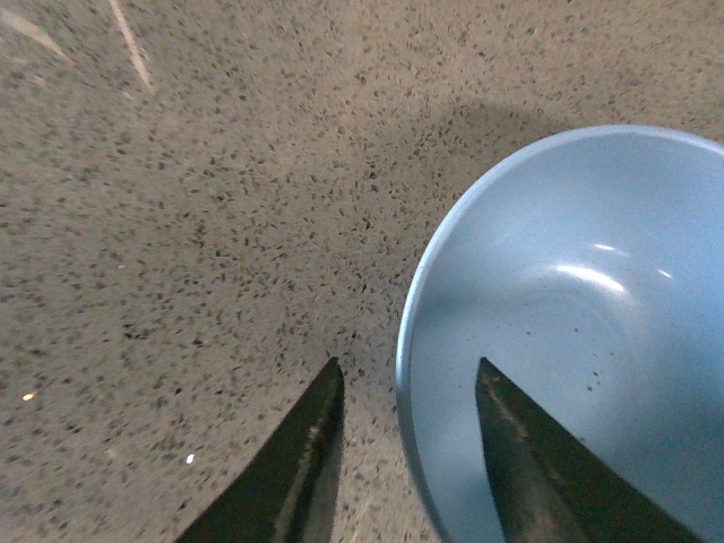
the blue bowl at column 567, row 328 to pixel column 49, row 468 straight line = 17.3 centimetres
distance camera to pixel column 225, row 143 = 16.3 centimetres
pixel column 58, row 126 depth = 15.7 centimetres
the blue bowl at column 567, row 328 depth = 15.6 centimetres
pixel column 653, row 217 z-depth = 14.1 centimetres
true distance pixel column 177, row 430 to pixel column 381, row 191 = 10.7 centimetres
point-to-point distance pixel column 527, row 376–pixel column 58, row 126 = 18.4 centimetres
